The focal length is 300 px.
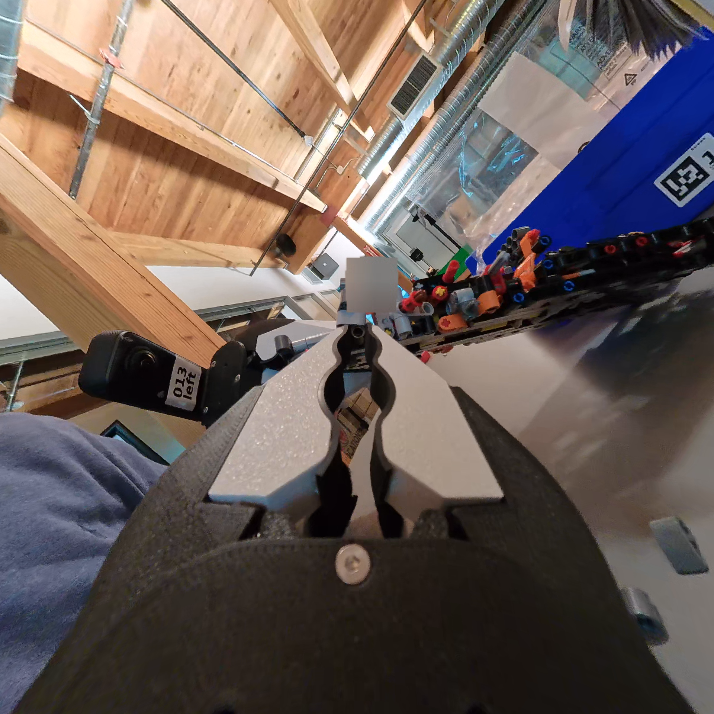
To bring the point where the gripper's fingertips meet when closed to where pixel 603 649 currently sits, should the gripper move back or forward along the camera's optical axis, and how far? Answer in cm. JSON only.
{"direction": "back", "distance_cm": 11.1}

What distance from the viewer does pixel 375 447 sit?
75 mm

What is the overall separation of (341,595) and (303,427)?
4.0cm

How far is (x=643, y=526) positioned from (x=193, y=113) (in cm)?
371.2

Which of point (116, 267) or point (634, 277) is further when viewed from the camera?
point (116, 267)

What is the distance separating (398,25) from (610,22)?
214.51 inches

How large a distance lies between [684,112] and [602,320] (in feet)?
0.505

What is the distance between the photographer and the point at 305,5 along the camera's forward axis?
2.305 metres

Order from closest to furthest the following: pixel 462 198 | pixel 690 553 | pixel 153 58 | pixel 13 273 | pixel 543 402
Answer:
pixel 690 553 → pixel 543 402 → pixel 462 198 → pixel 13 273 → pixel 153 58

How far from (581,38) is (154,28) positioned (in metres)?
3.112

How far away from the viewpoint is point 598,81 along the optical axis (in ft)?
0.735

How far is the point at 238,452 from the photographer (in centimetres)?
7.3

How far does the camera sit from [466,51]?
3.803m

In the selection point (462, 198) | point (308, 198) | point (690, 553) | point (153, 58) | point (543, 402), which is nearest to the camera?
point (690, 553)

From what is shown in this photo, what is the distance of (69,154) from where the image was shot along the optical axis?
2.146 meters

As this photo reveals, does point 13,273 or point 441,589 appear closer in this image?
point 441,589

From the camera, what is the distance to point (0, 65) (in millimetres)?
1125

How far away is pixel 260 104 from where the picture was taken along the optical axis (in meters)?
3.100

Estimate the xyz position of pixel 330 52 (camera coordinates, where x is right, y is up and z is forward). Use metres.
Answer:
(-0.253, 2.852, 2.807)

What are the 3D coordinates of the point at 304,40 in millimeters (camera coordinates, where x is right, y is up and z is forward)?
(-468, 2817, 2665)

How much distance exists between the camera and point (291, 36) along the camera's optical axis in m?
2.825

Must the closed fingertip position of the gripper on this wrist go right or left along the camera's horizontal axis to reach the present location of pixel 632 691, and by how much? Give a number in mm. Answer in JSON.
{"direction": "right", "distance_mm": 34}

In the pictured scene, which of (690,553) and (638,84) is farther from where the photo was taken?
(638,84)

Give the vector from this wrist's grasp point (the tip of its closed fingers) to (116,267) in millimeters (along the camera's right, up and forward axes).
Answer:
(-570, 197, 559)

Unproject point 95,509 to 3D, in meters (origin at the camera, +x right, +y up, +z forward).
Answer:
(-0.228, -0.133, 0.262)

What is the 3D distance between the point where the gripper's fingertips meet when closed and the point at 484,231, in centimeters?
29.4

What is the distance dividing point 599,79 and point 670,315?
187 mm
